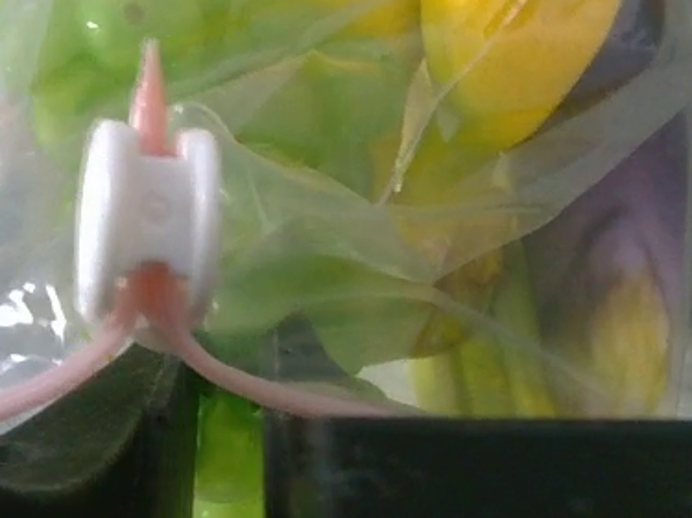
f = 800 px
- Compute the depth difference, the surface at column 388, row 54 minus the surface at column 143, row 303.
- 3.5 cm.
- Compute the depth difference, the surface at column 181, row 356 minus the surface at column 506, row 430.
- 7.1 cm.
- In terms of distance from the camera, does the surface at column 167, row 413 exceed the surface at column 685, row 332? True or false?
- False.
